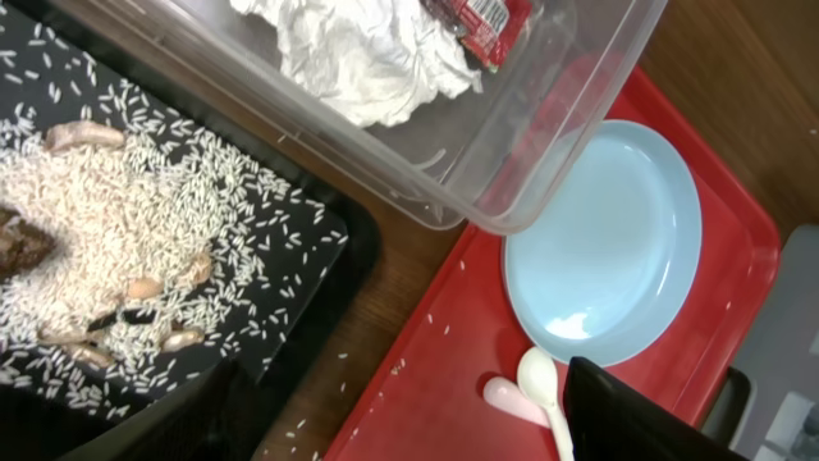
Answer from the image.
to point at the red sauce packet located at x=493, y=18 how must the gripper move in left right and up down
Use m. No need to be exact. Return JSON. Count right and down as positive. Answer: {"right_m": 0.05, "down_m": -0.08}
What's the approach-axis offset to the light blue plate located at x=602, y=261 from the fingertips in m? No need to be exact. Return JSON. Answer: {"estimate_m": 0.22}
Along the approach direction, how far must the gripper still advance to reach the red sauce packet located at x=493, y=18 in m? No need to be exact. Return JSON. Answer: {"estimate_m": 0.22}
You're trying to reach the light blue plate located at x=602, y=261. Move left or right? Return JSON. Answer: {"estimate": "right"}
